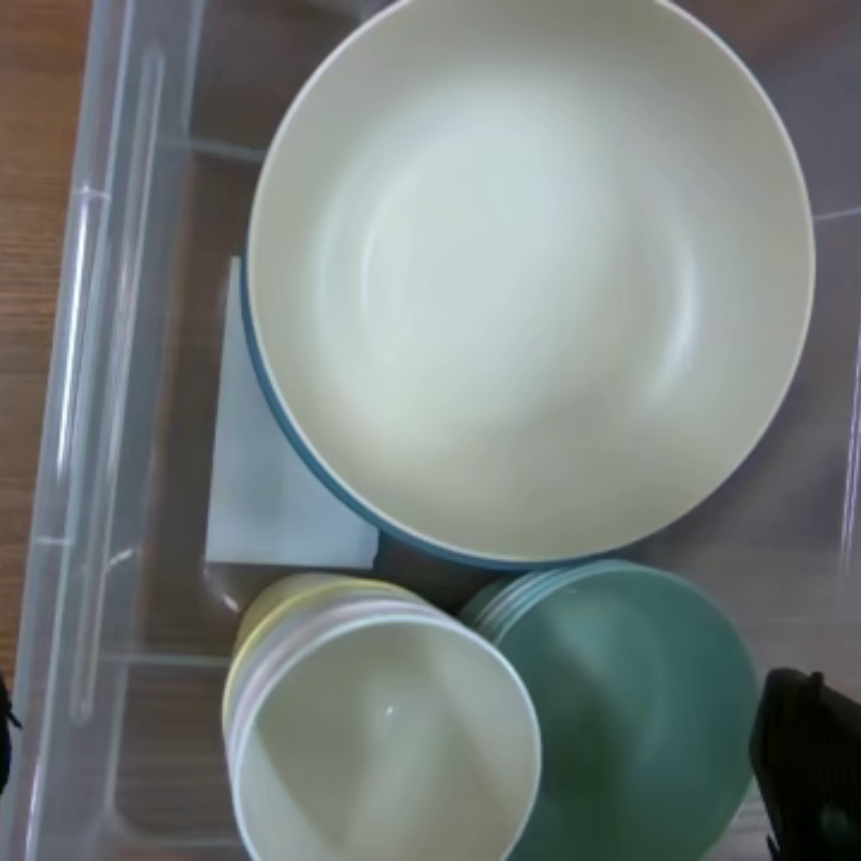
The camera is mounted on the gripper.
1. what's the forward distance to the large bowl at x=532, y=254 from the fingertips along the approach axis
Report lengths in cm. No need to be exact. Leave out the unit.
24
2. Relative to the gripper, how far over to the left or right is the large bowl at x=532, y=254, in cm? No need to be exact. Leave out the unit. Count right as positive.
+6
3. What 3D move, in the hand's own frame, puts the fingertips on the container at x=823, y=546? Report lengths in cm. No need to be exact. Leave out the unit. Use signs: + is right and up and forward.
+22, -15, +25
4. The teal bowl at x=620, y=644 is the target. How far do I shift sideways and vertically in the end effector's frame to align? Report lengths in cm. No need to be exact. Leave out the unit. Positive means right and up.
+9, -14
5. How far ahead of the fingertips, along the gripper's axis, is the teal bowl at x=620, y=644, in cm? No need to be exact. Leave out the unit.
17
